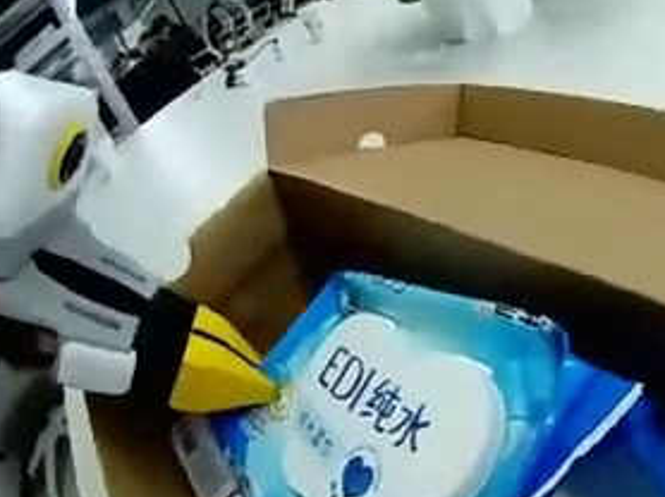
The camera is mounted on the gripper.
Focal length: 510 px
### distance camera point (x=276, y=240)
Around 29.9 cm.

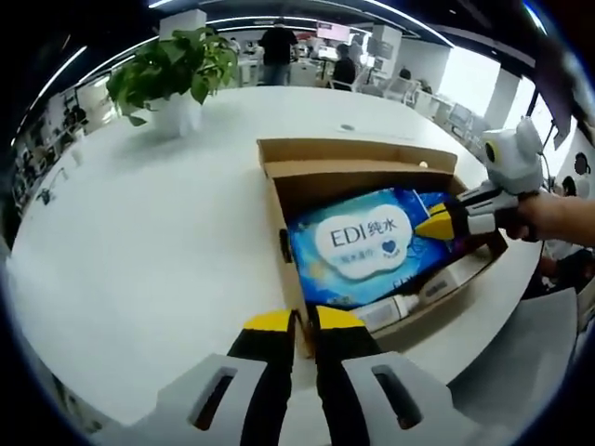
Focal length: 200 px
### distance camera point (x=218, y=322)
Around 16.9 cm.

